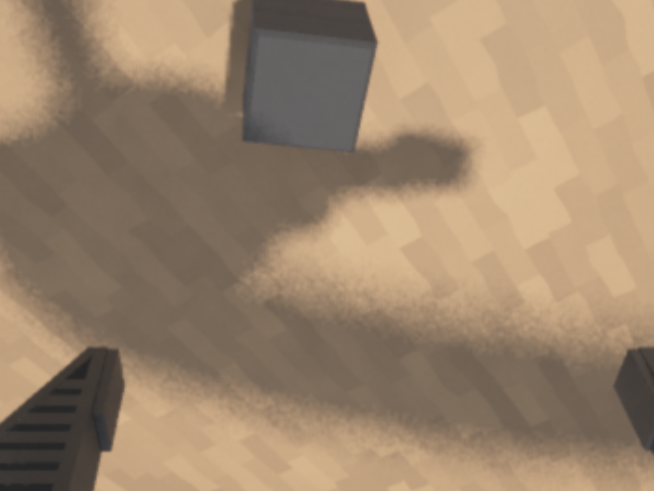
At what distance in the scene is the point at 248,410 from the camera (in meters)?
0.330

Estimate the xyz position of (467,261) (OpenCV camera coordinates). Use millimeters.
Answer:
(52, 7, 290)

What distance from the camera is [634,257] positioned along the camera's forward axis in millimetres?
296

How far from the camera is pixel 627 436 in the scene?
14.17 inches

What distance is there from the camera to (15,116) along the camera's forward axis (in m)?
0.241

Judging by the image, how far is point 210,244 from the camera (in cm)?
27.6

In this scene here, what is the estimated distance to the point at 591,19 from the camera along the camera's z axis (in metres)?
0.239

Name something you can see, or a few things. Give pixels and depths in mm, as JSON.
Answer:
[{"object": "cube", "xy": [307, 71], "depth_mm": 206}]

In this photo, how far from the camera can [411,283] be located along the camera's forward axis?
0.294 m

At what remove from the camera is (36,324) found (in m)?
0.292
